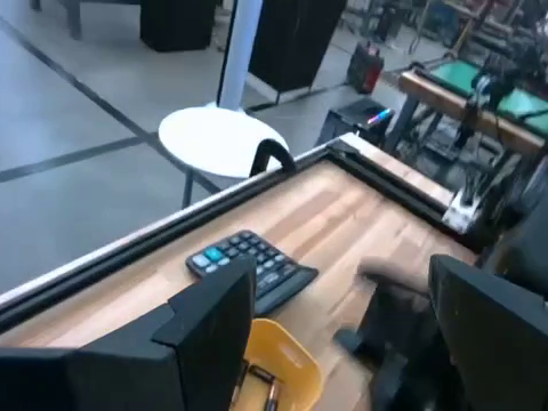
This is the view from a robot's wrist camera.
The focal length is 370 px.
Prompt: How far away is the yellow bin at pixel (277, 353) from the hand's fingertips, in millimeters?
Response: 337

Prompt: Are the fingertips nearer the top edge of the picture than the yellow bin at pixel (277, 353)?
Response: yes

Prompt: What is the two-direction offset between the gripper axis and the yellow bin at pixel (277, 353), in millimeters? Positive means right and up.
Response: -52, -236

